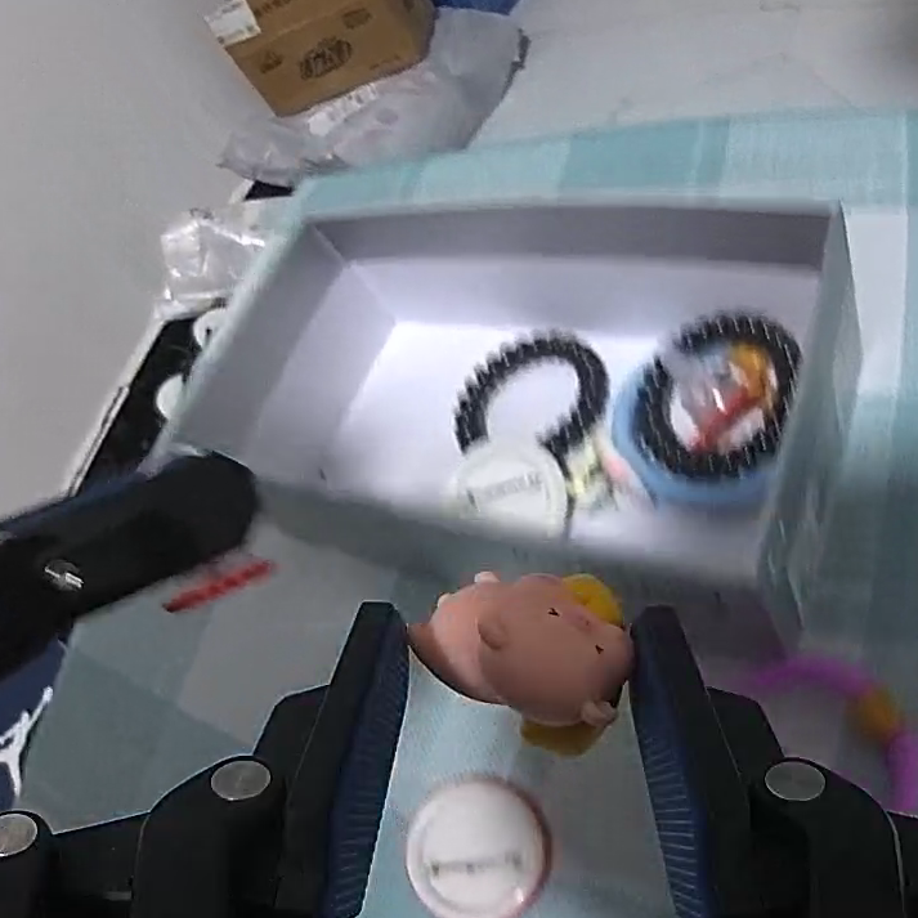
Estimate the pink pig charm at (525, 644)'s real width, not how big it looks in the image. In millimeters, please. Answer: ~20 millimeters
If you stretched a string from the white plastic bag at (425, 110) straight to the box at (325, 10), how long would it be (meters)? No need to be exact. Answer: ~0.21 meters
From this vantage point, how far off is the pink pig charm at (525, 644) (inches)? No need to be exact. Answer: ~4 inches
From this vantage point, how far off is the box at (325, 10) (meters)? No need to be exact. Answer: ~0.97 meters
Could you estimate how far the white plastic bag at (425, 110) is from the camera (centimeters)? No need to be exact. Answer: ~102 centimeters
